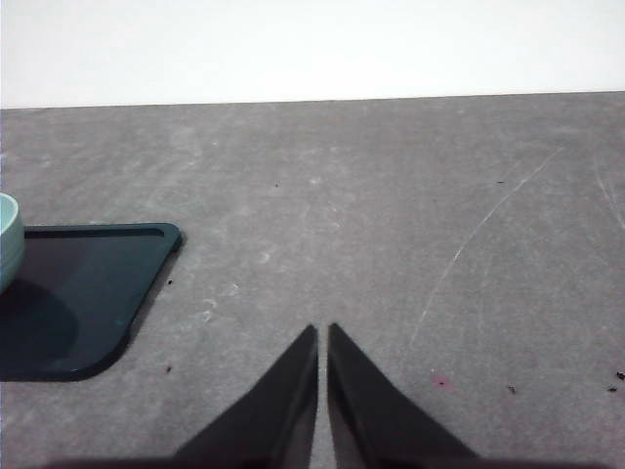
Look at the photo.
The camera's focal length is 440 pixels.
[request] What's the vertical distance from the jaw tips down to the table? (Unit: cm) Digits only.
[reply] 11.5
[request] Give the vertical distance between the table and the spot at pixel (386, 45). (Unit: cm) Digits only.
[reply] 7.6
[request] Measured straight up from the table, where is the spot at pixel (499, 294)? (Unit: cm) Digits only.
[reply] 0.0
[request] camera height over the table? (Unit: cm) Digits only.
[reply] 20.9
